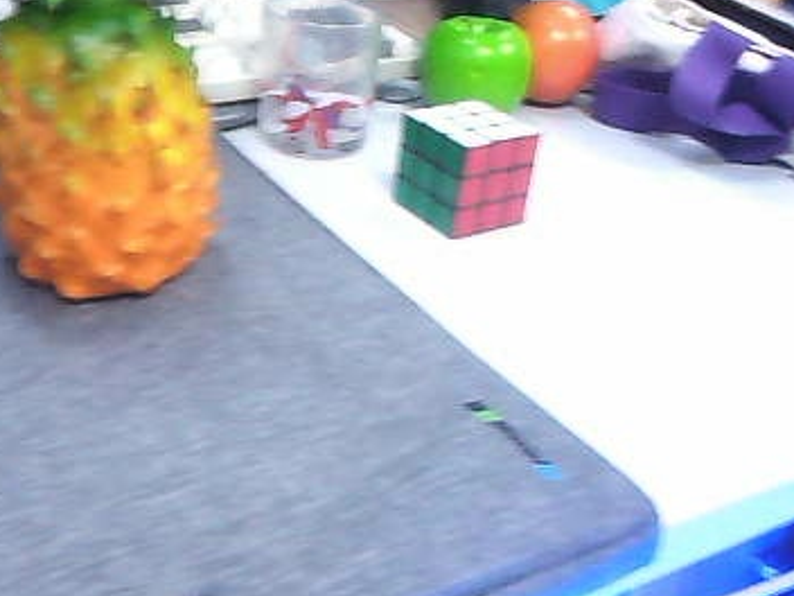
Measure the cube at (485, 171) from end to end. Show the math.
Actual size ≈ 7.5 cm
Opposite edges: (400, 160), (532, 177)
Apparent size = √((532 - 400)² + (177 - 160)²) = 133 px
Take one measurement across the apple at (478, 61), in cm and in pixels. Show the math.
Actual size ≈ 7.3 cm
Opposite edges: (425, 56), (530, 66)
Apparent size = √((530 - 425)² + (66 - 56)²) = 105 px
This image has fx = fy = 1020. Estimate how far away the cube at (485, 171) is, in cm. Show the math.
Distance = focal length × actual size / apparent size = 1020 × 7.5 / 133 = 57.5 cm
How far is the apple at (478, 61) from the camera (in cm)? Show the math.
Distance = focal length × actual size / apparent size = 1020 × 7.3 / 105 = 70.9 cm
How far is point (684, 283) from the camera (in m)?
0.54
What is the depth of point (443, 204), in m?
0.57
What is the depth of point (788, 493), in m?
0.41
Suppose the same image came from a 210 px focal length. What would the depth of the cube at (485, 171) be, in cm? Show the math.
Distance = focal length × actual size / apparent size = 210 × 7.5 / 133 = 11.8 cm
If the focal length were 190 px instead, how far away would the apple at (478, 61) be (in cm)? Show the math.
Distance = focal length × actual size / apparent size = 190 × 7.3 / 105 = 13.2 cm
